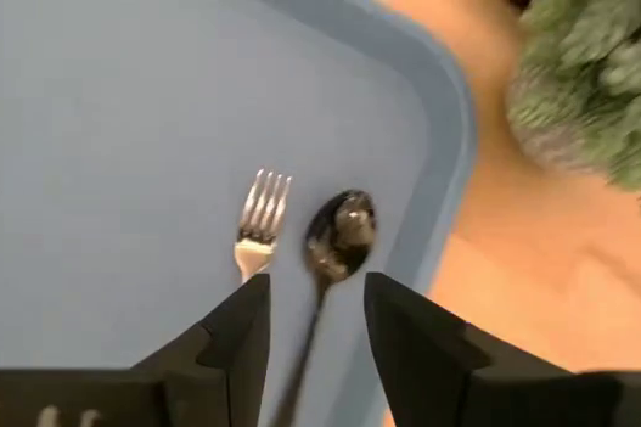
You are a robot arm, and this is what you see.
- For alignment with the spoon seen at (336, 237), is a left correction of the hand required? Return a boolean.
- false
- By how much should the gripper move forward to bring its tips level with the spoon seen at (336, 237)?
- ~93 mm
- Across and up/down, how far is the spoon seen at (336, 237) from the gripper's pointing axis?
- right: 19 mm, down: 24 mm
